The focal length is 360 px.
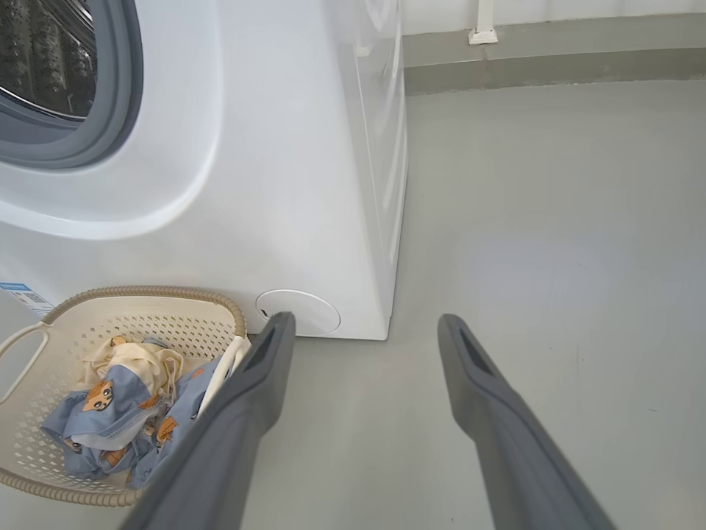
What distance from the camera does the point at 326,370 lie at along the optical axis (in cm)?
47.5

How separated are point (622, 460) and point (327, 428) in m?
0.303

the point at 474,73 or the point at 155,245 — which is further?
the point at 474,73

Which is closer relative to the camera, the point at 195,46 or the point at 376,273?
the point at 195,46

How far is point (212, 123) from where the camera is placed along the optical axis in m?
0.267

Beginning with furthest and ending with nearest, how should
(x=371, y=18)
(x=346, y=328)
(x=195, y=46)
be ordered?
(x=346, y=328), (x=371, y=18), (x=195, y=46)

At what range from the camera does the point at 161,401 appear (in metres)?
0.447

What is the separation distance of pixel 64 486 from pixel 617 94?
111.9cm

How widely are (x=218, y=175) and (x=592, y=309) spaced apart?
46.5 centimetres

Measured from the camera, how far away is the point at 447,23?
932 mm

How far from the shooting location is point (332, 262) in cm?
35.6

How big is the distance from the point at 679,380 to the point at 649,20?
0.946m

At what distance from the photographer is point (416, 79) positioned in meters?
0.889

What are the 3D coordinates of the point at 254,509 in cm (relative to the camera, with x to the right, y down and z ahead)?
(-10.2, 25.4, 38.2)

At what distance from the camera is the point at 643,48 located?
0.776 metres

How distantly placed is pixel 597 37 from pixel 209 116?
98.9 centimetres

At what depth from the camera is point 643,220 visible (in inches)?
21.50

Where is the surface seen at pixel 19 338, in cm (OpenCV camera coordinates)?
(-37.9, 8.3, 40.9)

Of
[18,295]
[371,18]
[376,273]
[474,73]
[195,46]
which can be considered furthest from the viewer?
[474,73]

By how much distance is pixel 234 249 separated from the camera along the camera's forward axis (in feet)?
1.198

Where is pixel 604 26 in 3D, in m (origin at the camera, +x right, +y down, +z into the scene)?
(0.620, -0.590, 0.880)

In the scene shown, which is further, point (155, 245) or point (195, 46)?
point (155, 245)

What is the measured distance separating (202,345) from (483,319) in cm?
37.7
